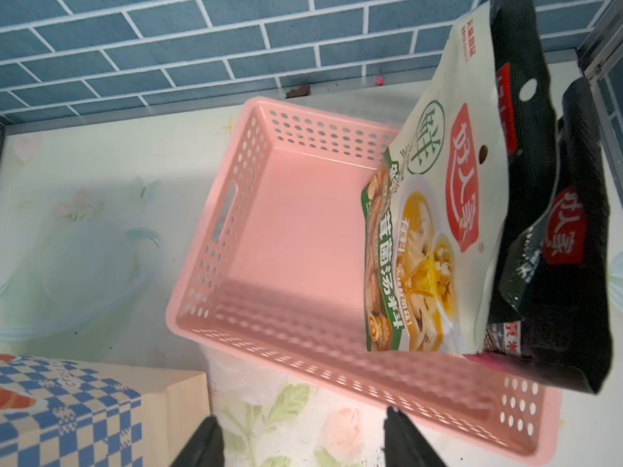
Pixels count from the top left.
Q1. Fingertips to the white-and-green packet at (431,221), what's the distance in inches?
A1. 6.3 inches

Q2. Say how far the tool tip is from the pink basket at (229,221). [inches]
A2. 11.9 inches

